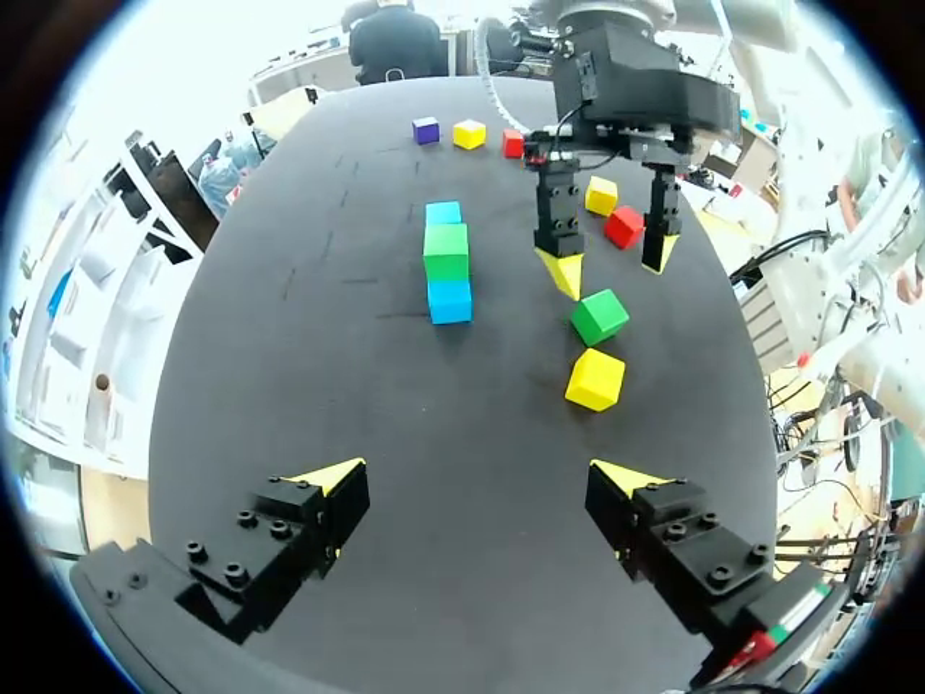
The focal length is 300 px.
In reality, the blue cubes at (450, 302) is 3.1 centimeters wide.
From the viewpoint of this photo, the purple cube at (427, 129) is 32.4 centimeters away.
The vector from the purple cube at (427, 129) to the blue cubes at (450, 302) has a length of 29.1 centimeters.
